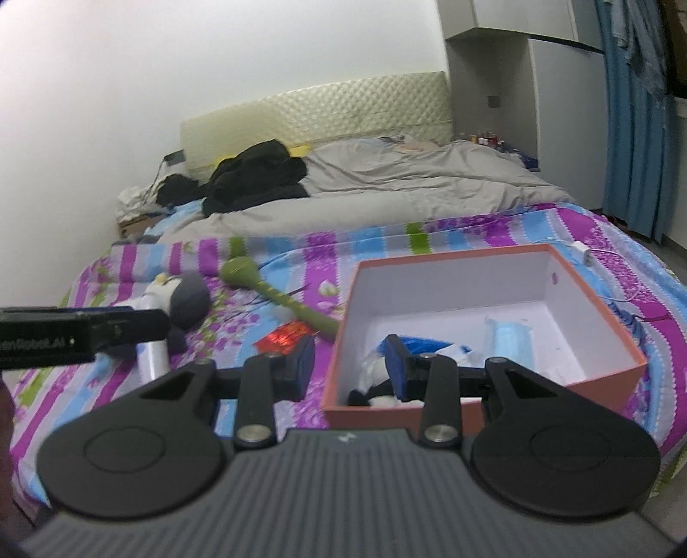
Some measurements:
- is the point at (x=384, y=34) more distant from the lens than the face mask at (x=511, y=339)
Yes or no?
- yes
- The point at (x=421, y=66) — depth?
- approximately 1.83m
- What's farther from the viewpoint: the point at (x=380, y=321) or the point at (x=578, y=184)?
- the point at (x=578, y=184)
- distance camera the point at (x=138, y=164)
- approximately 1.98m
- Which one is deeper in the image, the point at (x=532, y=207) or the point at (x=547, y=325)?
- the point at (x=532, y=207)
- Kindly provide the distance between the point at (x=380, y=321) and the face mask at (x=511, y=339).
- approximately 0.24m
